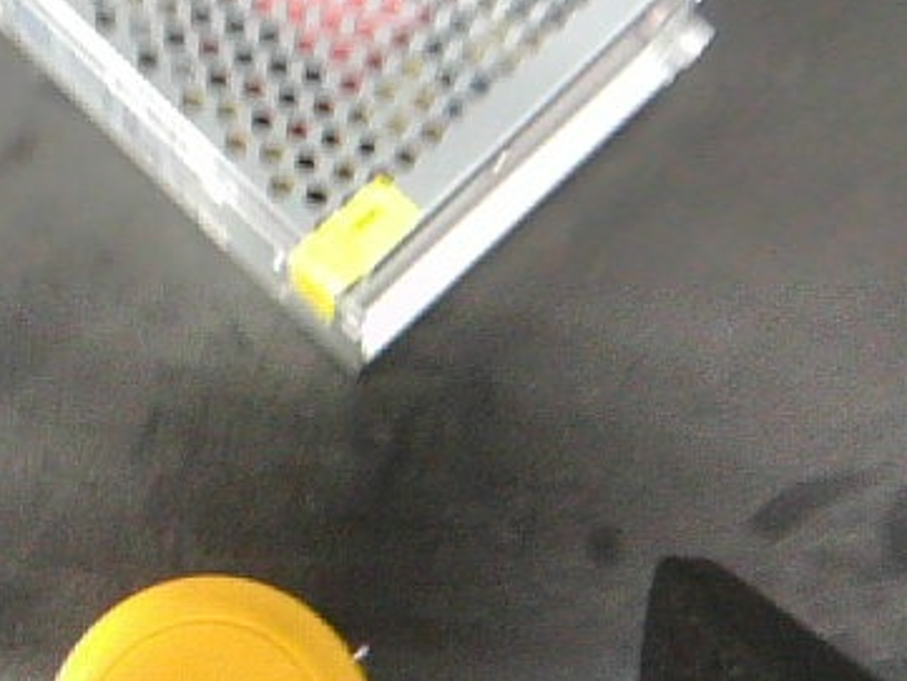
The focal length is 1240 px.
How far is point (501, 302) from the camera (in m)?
0.237
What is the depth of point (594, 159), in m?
0.244
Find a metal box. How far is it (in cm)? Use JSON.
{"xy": [358, 8], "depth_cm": 21.2}
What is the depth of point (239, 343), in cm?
23.6
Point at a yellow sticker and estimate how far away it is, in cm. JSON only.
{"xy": [340, 252], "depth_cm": 19.9}
